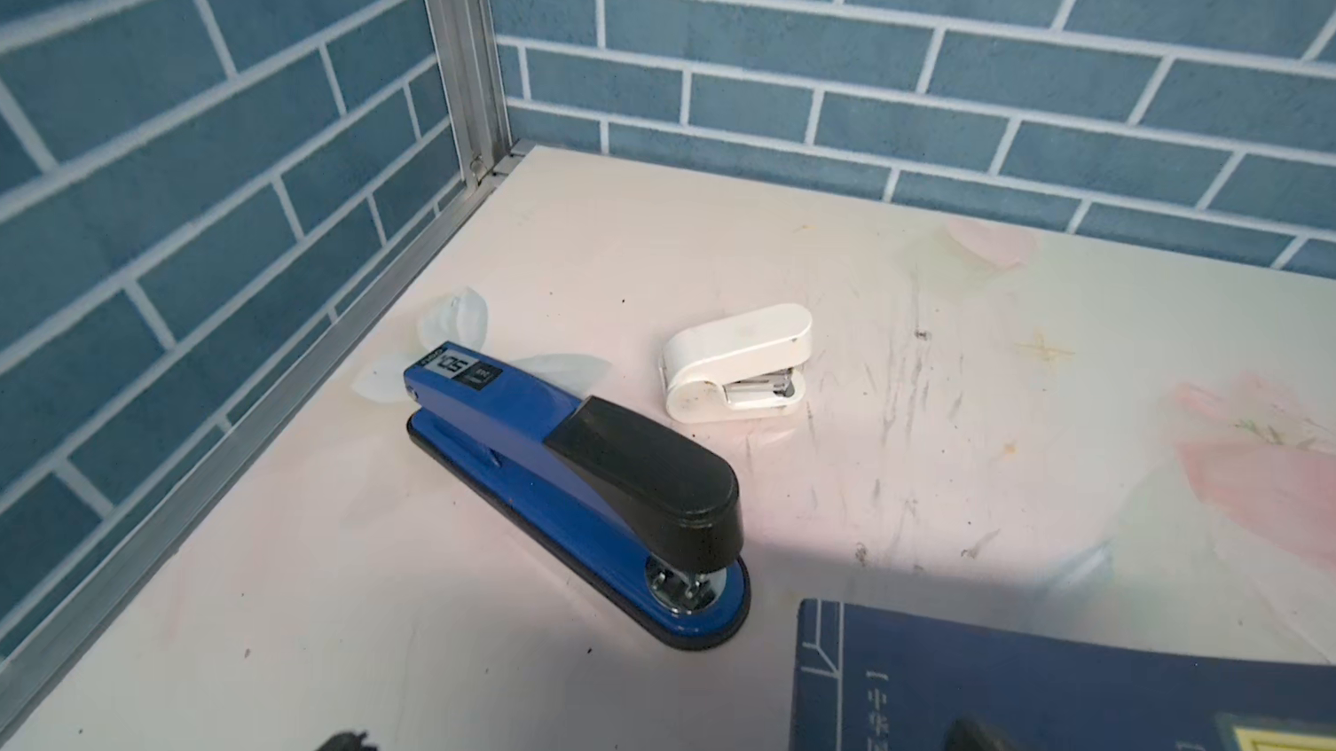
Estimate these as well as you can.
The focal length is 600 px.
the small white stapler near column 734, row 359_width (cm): 4.2
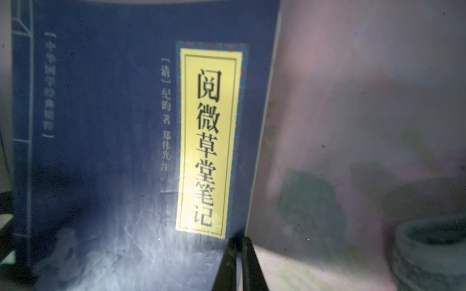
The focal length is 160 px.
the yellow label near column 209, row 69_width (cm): 2.6
